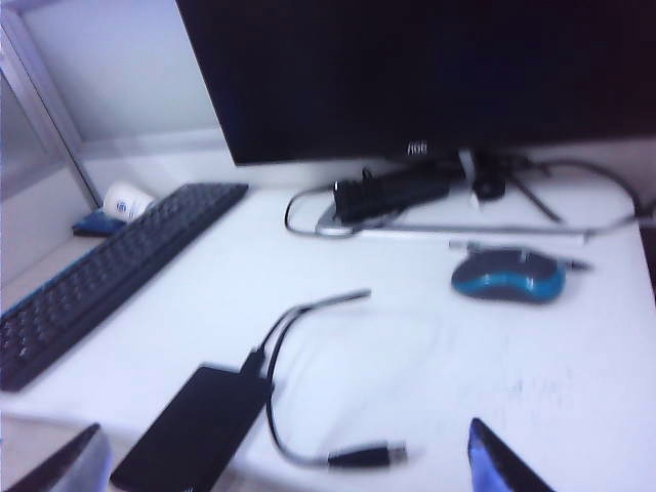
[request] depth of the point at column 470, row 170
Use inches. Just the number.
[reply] 22.9
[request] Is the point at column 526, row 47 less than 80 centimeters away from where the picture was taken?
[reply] Yes
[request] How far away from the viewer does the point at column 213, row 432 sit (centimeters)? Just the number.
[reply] 36.1
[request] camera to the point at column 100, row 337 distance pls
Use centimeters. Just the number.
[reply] 52.7
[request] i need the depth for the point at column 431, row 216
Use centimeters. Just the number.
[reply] 58.1
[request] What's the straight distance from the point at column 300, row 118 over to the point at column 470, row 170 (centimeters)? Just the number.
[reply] 22.7
